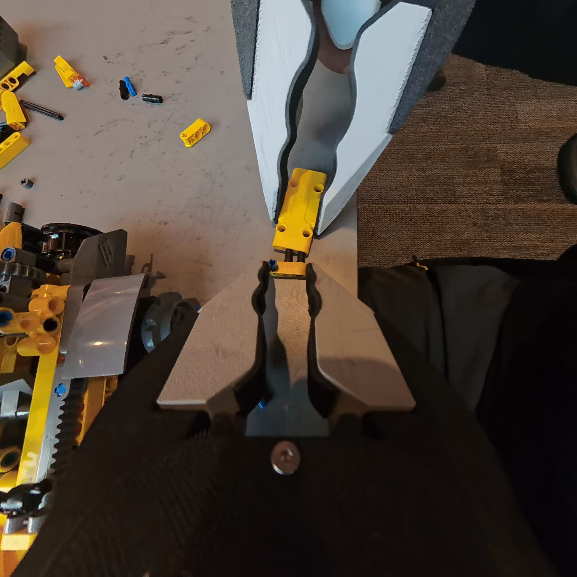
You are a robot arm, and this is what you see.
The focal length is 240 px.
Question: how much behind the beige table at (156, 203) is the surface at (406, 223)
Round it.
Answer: 69 centimetres

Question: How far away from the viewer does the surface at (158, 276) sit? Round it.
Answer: 16 centimetres

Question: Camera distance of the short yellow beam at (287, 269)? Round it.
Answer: 15 centimetres

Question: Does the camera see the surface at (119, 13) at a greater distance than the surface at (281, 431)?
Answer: Yep

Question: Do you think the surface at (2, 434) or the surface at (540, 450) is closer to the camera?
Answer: The surface at (2, 434)

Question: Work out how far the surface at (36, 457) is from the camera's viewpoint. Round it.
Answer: 9 centimetres

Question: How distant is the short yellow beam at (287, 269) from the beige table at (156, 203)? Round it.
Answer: 11 centimetres

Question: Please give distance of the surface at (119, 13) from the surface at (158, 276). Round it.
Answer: 28 centimetres

